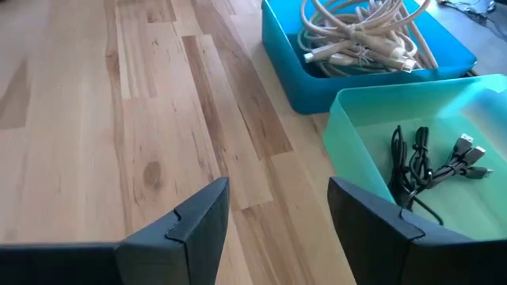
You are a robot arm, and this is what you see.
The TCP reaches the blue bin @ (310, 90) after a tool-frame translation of 5 cm right, 1 cm up and 19 cm forward.
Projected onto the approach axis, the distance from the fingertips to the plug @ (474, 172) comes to 17 cm.
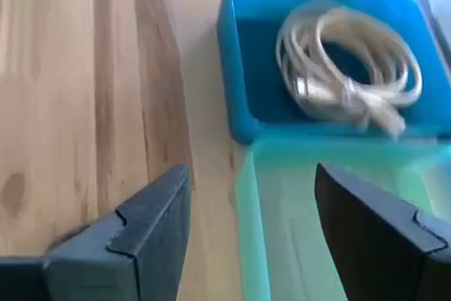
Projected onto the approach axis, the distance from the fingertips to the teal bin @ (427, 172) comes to 27 cm.
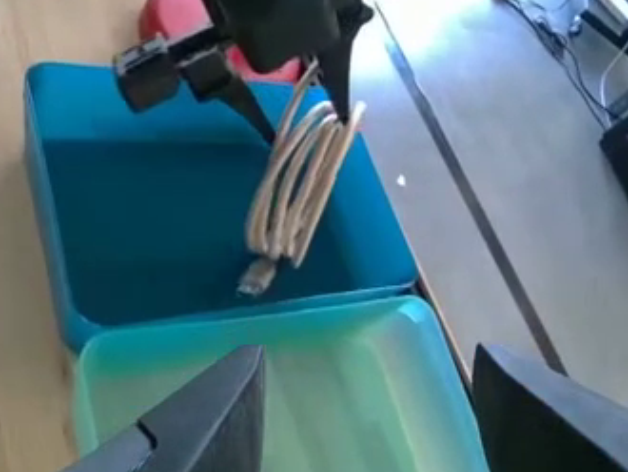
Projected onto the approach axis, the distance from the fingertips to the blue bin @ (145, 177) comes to 36 cm.
